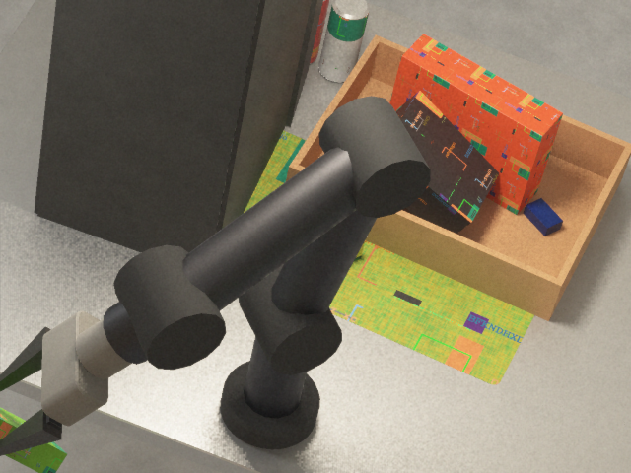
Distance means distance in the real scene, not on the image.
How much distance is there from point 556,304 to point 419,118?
1.033 feet

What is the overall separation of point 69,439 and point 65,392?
3.743 feet

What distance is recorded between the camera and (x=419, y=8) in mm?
4715

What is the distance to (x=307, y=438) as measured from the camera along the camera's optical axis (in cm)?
315.0

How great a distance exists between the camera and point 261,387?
3.081 meters

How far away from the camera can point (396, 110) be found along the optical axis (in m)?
3.458

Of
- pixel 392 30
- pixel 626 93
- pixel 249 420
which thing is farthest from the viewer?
pixel 626 93

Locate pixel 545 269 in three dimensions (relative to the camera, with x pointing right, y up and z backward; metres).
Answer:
(0.315, -0.045, -3.397)

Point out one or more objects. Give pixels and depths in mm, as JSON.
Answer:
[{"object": "can", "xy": [343, 38], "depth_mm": 3507}, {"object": "box", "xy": [484, 116], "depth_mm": 3374}]

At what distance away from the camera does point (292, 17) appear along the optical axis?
319.3cm

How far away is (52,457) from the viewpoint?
9.656ft

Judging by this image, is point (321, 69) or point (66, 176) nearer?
point (66, 176)

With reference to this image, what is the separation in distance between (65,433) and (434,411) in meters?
0.918

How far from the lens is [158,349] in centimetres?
274.0

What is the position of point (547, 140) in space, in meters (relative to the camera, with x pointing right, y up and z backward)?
(0.315, 0.131, -3.375)

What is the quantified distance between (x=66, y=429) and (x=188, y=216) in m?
0.823

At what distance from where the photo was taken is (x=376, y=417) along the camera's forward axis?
318.9cm

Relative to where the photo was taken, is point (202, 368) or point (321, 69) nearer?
point (202, 368)
